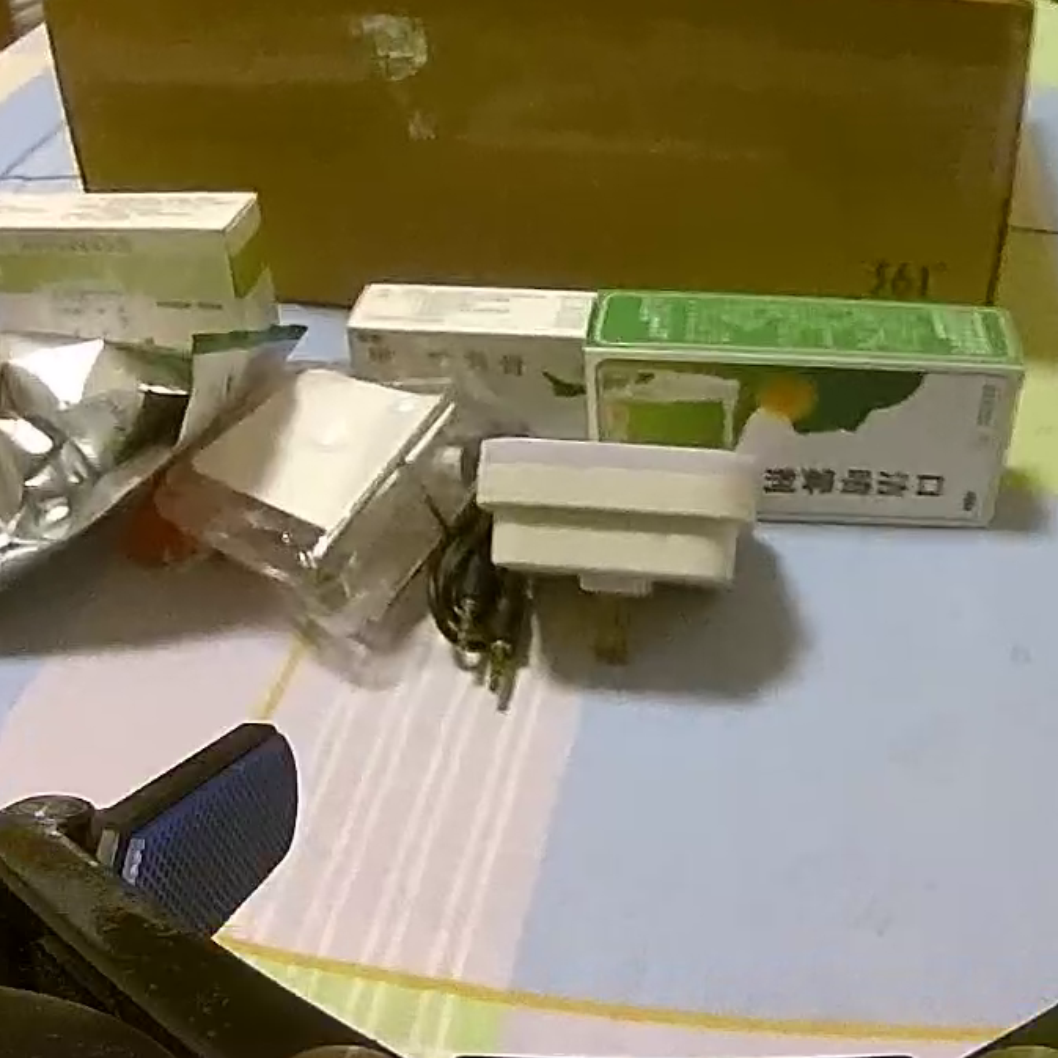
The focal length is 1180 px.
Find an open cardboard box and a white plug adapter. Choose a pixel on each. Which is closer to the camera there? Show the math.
Open cardboard box: pixel (546, 124), depth ≈ 36.0 cm
White plug adapter: pixel (617, 510), depth ≈ 25.7 cm
Comparison: 25.7 < 36.0
Answer: white plug adapter
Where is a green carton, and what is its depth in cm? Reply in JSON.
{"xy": [805, 400], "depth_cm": 30.4}
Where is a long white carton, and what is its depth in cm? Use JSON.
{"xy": [467, 329], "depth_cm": 33.7}
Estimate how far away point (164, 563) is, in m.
0.307
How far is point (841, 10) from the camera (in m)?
0.324
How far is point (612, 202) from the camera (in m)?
0.375
